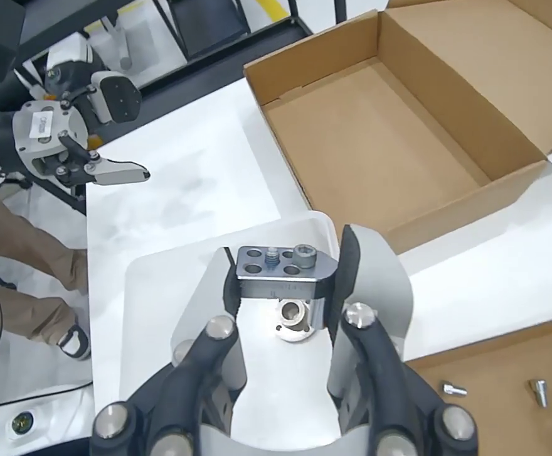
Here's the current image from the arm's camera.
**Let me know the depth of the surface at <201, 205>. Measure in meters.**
around 0.424 metres

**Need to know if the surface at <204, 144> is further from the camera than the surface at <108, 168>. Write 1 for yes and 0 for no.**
1

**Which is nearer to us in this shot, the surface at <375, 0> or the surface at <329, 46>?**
the surface at <329, 46>

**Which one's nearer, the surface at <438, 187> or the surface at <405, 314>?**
the surface at <405, 314>

